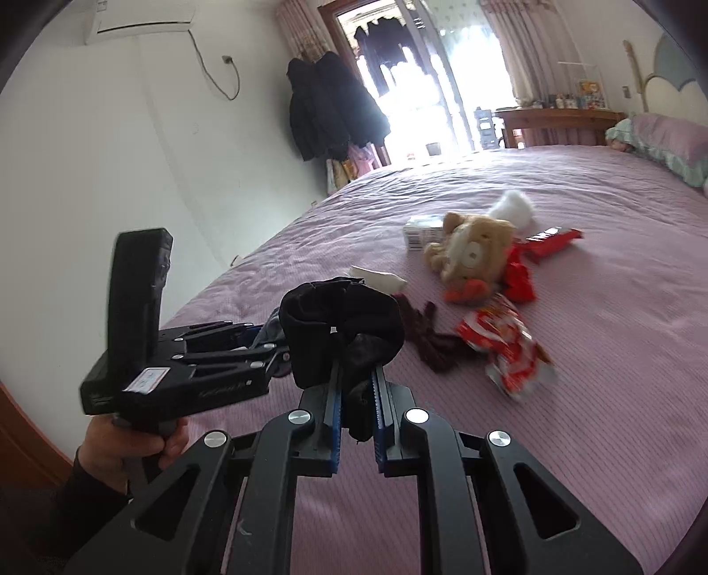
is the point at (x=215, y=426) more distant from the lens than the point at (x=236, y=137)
no

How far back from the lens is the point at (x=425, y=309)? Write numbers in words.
twenty-seven centimetres

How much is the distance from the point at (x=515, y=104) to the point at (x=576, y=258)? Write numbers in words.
two hundred thirty-two centimetres

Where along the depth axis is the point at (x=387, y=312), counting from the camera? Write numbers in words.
twelve centimetres

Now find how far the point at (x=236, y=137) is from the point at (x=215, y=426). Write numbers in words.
one hundred eighty-three centimetres

